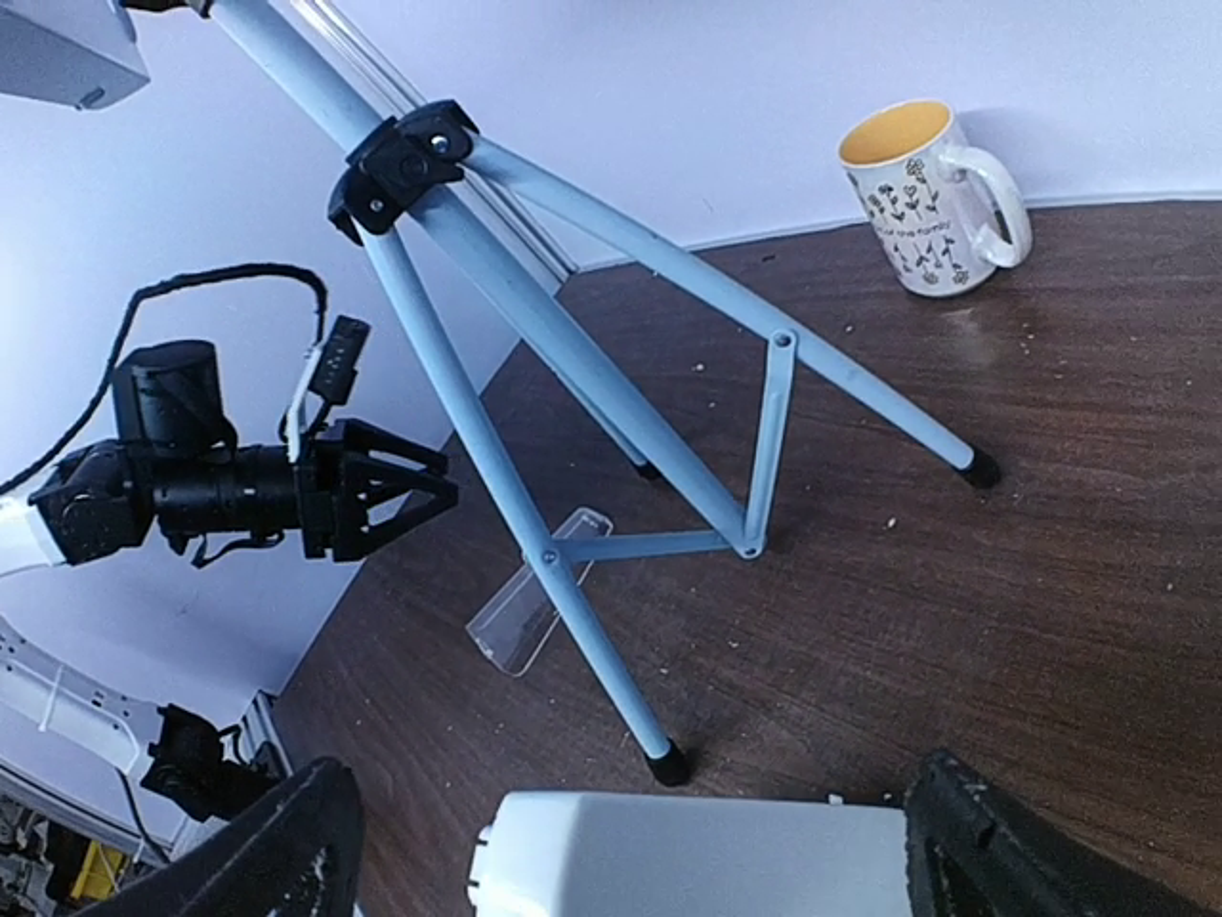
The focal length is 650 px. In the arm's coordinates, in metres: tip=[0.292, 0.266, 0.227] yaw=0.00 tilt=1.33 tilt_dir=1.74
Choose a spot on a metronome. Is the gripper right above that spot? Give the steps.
Metronome: pixel (688, 860)
Where the gripper would land: (932, 900)
Gap right in the picture ≈ -0.019 m
Gap up in the picture ≈ 0.002 m
Picture right, in the arm's axes = (cos(yaw), sin(yaw)) = (cos(0.00), sin(0.00)) = (1.000, 0.000)
Picture up, in the arm's axes = (-sin(yaw), cos(yaw)) = (0.000, 1.000)
Move = gap right × picture right + gap up × picture up = -0.019 × (1.000, 0.000) + 0.002 × (0.000, 1.000) = (-0.019, 0.002) m
New position = tip + move = (0.292, 0.266) + (-0.019, 0.002) = (0.273, 0.268) m
Length of the move = √((-0.019)² + 0.002²) = 0.019 m
Lined up (within 0.02 m)? 0.019 < 0.02, so yes
